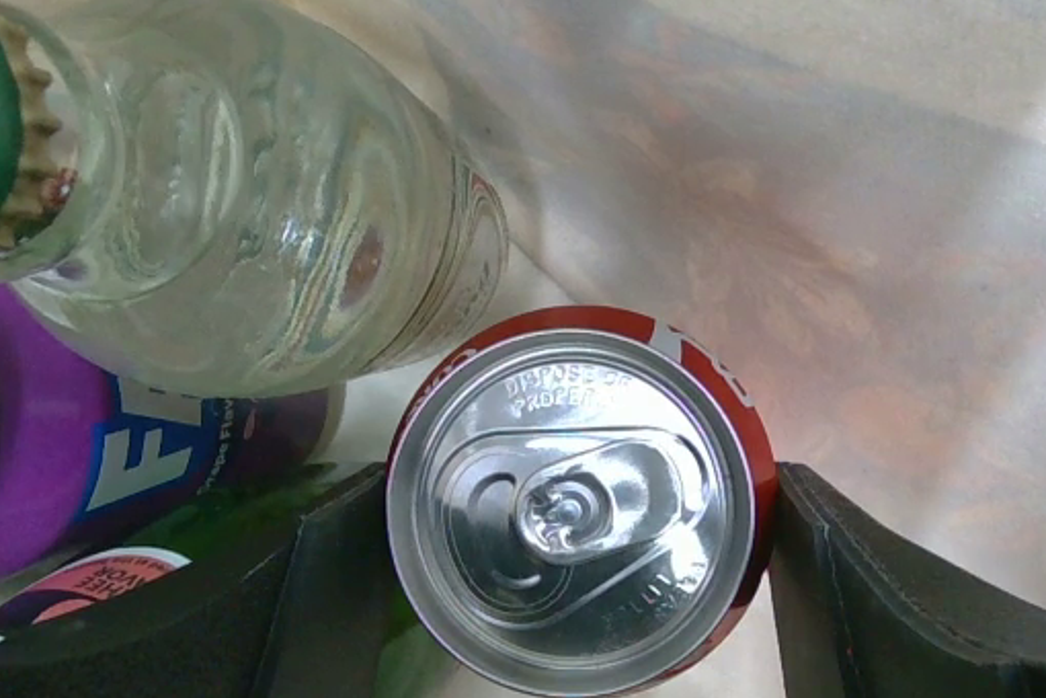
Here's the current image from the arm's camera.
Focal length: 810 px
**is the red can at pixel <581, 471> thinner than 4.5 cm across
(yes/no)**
No

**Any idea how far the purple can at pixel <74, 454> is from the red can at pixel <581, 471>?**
8.6 cm

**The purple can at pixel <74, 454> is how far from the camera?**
13.2 cm

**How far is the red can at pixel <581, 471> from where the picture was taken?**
11.8 cm

